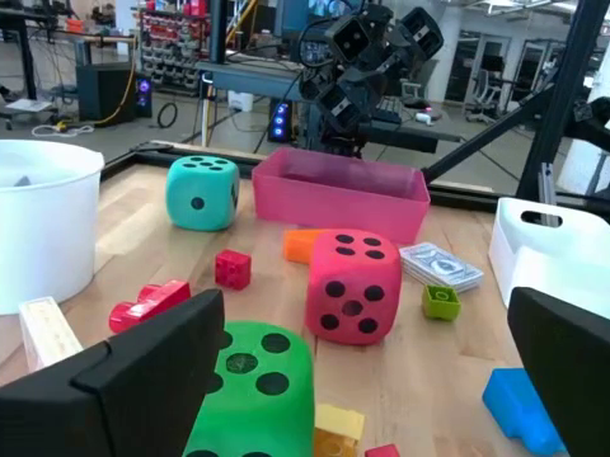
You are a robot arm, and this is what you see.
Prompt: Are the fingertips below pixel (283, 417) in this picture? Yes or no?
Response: No.

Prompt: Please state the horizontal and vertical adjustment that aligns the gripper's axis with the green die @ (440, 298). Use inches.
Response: 3.9 inches to the right, 6.0 inches down.

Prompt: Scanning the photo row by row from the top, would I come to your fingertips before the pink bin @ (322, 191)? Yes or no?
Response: No.

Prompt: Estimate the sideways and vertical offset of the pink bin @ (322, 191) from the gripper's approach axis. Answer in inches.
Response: 1.0 inches to the left, 3.2 inches down.

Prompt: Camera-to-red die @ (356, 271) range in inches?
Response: 13.4 inches.

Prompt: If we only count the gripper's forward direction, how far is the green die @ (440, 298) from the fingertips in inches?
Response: 10.9 inches.

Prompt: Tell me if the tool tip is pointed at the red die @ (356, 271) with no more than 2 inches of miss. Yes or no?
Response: No.

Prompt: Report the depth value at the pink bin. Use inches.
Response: 21.7 inches.

